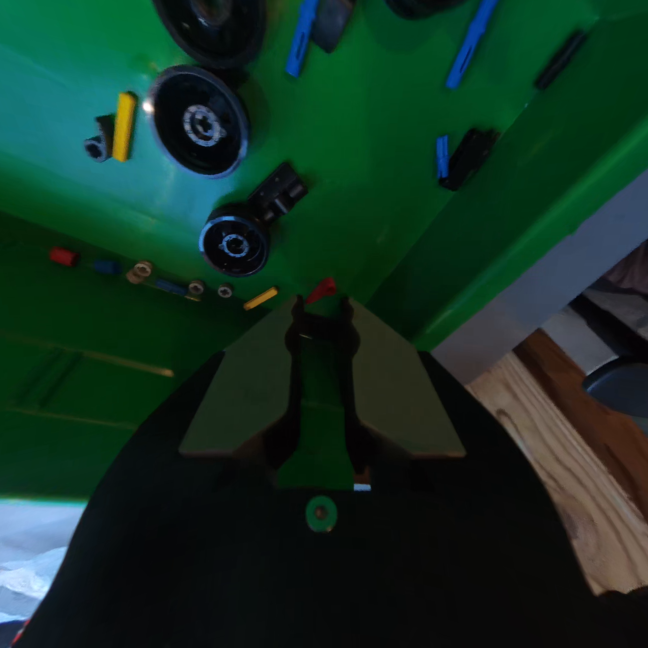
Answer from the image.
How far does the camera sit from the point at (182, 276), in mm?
148 mm or so.
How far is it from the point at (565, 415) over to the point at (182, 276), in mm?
629 mm
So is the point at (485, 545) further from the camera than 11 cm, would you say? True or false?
false
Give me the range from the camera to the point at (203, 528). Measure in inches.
Roughly 1.9 in.
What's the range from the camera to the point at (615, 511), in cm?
About 40.1 cm from the camera.
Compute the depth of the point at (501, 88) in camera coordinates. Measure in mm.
Maybe 106 mm.
